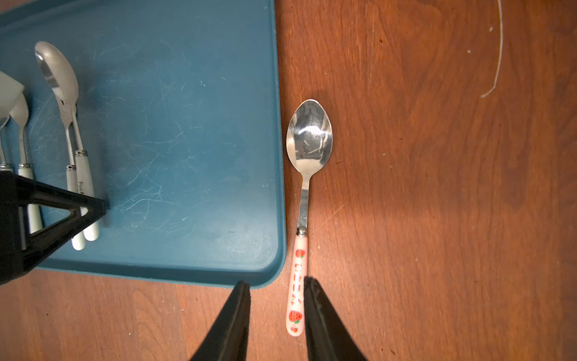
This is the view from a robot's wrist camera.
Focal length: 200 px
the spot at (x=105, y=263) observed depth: 0.215 m
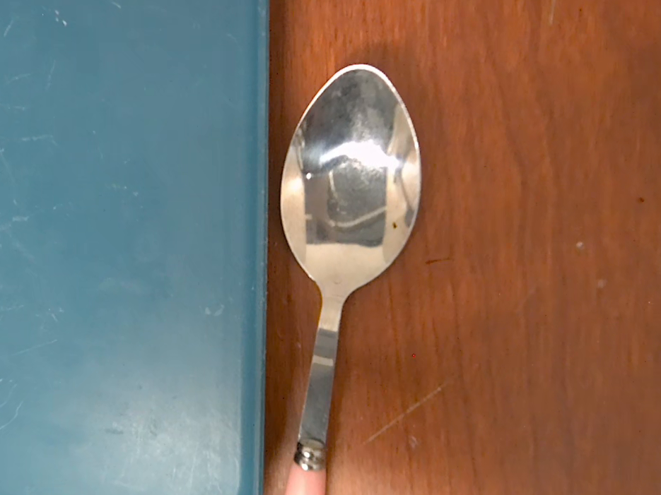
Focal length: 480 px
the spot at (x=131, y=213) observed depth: 0.137 m
